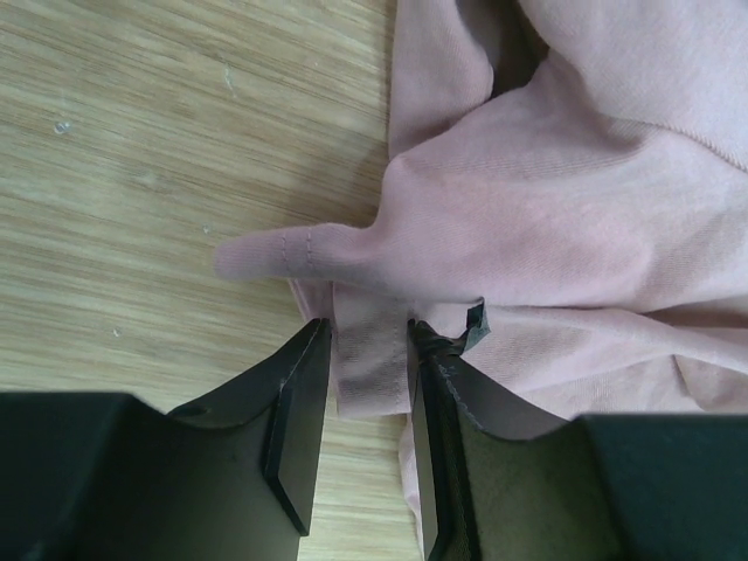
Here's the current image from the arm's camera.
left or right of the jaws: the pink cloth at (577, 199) right
